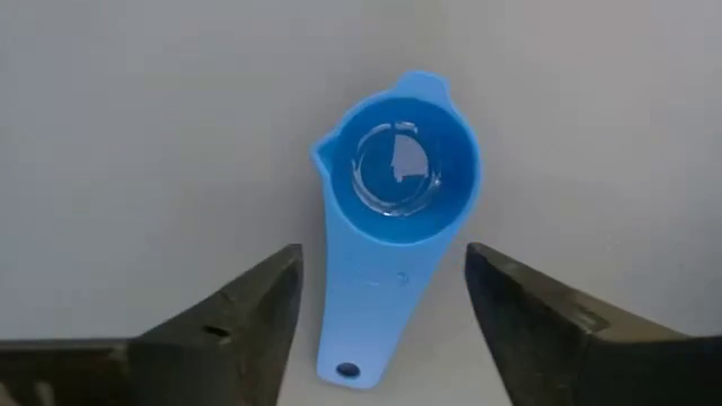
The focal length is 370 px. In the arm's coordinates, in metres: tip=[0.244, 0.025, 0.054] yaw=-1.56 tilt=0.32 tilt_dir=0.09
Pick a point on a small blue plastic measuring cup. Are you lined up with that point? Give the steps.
Small blue plastic measuring cup: at (389, 220)
Spot straight below the gripper: (387, 242)
Gap right in the picture ≈ 0.001 m
Gap up in the picture ≈ 0.008 m
Picture right, in the arm's axes = (cos(yaw), sin(yaw)) = (cos(-1.56), sin(-1.56)) = (0.011, -1.000)
Picture up, in the arm's axes = (-sin(yaw), cos(yaw)) = (1.000, 0.011)
Move = gap right · picture right + gap up · picture up = 0.001 · (0.011, -1.000) + 0.008 · (1.000, 0.011) = (0.008, -0.001) m
Goal = tip + move = (0.244, 0.025) + (0.008, -0.001) = (0.252, 0.024) m
Distance to move = √(0.008² + (-0.001)²) = 0.008 m
Lined up (within 0.02 m)? 0.008 < 0.02, so yes
